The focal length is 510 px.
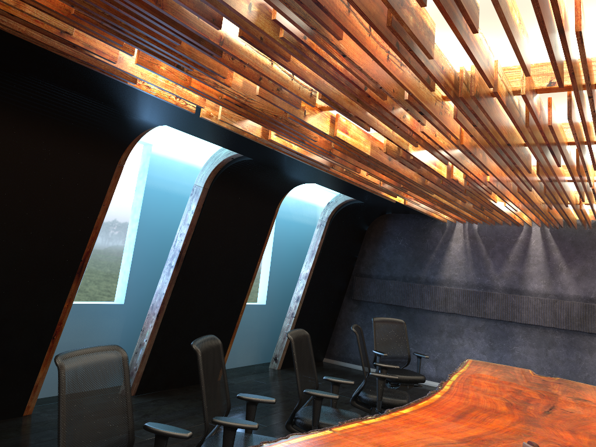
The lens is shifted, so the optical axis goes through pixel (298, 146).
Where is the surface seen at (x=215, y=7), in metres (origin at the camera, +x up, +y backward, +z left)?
(0.65, -2.38, 0.39)

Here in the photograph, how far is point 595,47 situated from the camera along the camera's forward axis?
12.2 ft

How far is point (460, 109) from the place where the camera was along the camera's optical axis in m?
3.40

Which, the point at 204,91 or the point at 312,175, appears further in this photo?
the point at 312,175

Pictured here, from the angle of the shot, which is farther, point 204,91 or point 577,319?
point 577,319

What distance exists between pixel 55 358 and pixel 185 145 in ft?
18.1

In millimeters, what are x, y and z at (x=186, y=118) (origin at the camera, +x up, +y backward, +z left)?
(270, -4836, 1056)

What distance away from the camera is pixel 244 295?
25.4 feet

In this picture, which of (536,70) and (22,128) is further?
(22,128)

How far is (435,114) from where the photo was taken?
140 inches

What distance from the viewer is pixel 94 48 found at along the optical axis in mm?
3115

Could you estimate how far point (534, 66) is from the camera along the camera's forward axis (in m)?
3.40

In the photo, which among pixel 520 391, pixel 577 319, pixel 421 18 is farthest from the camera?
pixel 577 319

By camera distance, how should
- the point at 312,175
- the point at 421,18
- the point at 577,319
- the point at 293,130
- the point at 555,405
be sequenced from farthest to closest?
the point at 577,319 > the point at 312,175 > the point at 555,405 > the point at 293,130 > the point at 421,18

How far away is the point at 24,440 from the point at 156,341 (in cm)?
201

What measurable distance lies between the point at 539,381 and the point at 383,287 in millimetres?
4322

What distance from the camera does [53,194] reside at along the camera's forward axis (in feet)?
16.2

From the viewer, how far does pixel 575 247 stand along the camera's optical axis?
851 centimetres

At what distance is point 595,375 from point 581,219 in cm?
254

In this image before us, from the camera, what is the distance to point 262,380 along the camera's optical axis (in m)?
8.02

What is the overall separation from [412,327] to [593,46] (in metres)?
7.19

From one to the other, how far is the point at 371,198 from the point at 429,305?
2.65 m

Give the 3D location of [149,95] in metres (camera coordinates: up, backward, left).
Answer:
(0.43, -4.26, 1.24)
